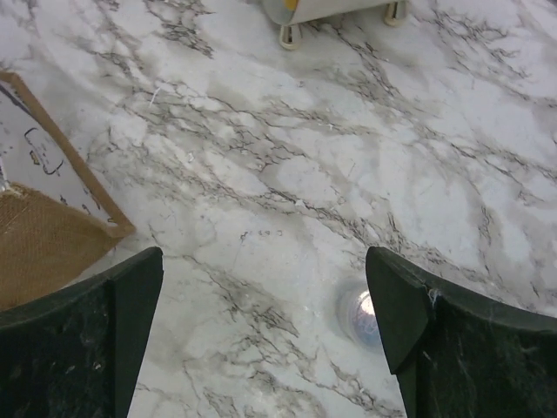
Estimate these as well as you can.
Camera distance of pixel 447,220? Pixel 447,220 sits about 0.358 m away.
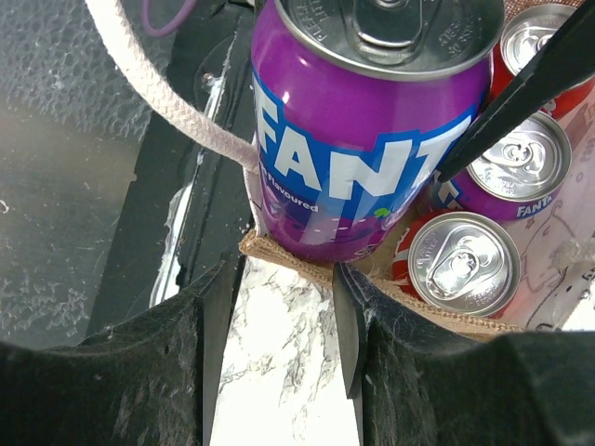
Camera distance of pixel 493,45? Pixel 493,45 sits about 0.082 m away.
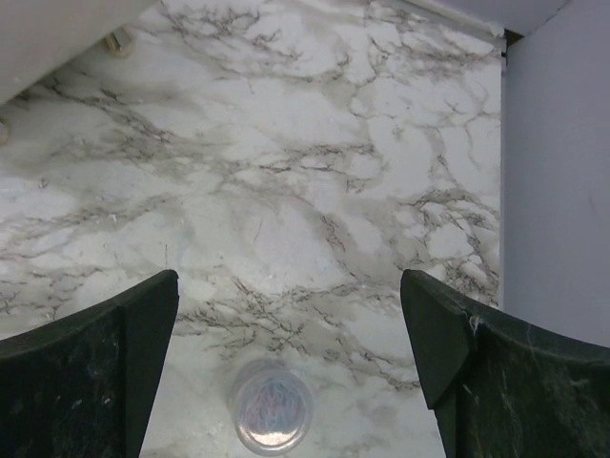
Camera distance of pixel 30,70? Pixel 30,70 sits about 0.226 m away.
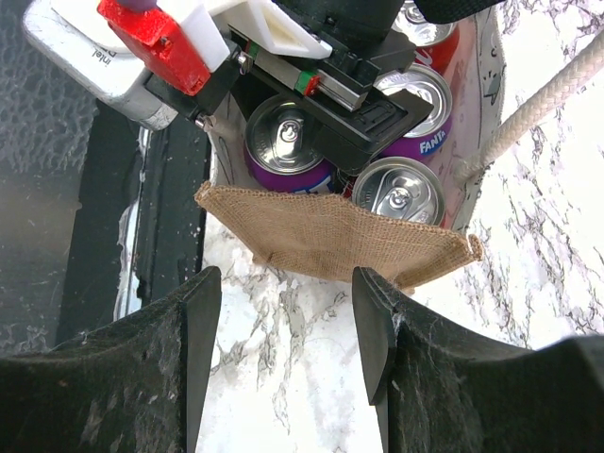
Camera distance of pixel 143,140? Pixel 143,140 sits about 0.367 m away.
